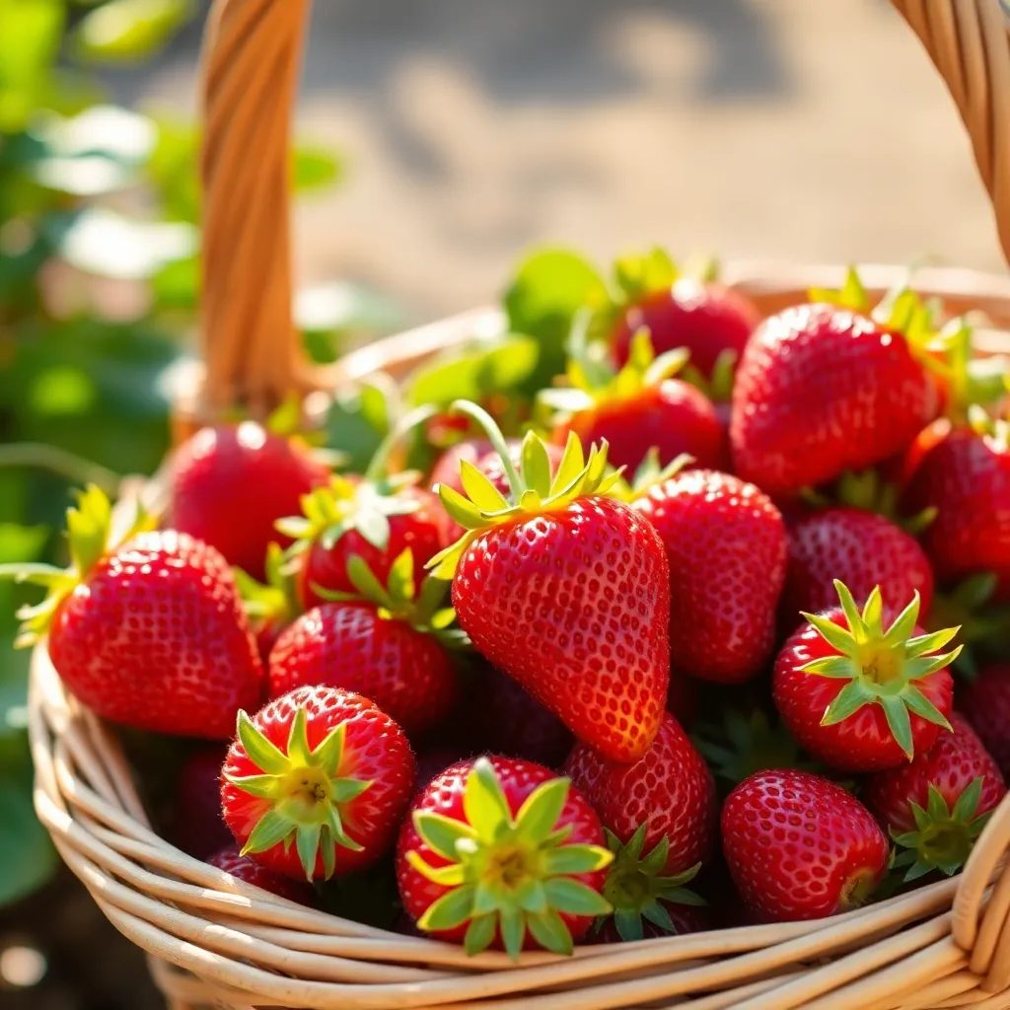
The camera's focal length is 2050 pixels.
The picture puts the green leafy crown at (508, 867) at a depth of 0.291 meters.
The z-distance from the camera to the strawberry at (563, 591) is 0.313 meters.
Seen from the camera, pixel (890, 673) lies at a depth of 0.320 meters.
